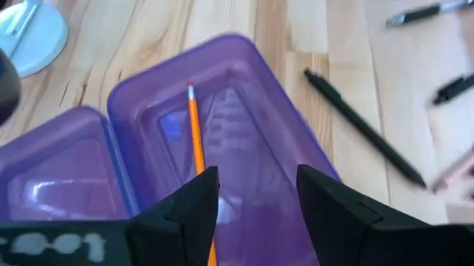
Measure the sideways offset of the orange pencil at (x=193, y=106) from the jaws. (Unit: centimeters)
5.3 cm to the left.
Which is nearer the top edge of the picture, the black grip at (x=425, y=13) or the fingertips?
The black grip at (x=425, y=13).
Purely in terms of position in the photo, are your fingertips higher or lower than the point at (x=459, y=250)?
Higher.
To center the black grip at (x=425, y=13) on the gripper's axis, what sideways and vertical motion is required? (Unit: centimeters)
19.1 cm to the right and 9.1 cm up.
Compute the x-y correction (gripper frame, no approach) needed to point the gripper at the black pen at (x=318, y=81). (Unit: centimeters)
6.9 cm to the right and 2.4 cm up.
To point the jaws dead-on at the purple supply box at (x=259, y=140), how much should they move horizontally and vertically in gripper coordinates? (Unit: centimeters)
0.9 cm to the right and 2.5 cm down.
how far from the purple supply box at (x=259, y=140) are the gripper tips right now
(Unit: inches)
4.4 in.
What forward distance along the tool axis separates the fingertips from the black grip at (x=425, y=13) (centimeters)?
18.9 cm.
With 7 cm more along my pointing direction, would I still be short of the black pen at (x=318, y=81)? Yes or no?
Yes.
